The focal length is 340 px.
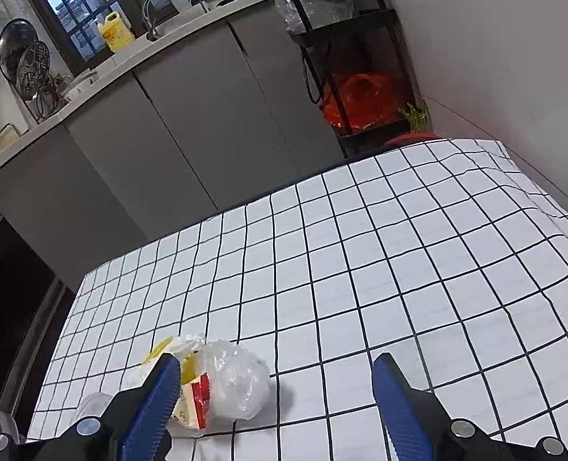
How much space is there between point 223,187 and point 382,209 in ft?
3.16

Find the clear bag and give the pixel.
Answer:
(239, 381)

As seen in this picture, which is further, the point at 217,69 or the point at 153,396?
the point at 217,69

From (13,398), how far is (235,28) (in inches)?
47.13

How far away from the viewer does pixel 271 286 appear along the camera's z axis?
0.34 m

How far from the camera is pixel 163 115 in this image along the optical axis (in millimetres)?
1078

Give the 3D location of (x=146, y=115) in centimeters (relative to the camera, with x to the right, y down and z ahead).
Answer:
(-47.5, -42.1, 106.8)

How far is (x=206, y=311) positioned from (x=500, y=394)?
0.971 ft

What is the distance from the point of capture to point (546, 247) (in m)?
0.24

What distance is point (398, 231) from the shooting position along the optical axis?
335 millimetres

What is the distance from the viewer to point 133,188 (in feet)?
4.05

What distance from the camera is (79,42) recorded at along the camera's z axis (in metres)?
1.49

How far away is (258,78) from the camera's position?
1.03m

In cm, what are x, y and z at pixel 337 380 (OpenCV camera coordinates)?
(4.1, 11.2, 23.5)

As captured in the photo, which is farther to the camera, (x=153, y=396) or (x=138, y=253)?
(x=138, y=253)

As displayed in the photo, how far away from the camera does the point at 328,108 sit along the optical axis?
0.88 m

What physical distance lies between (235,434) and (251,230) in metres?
0.27

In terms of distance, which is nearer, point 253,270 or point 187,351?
point 187,351
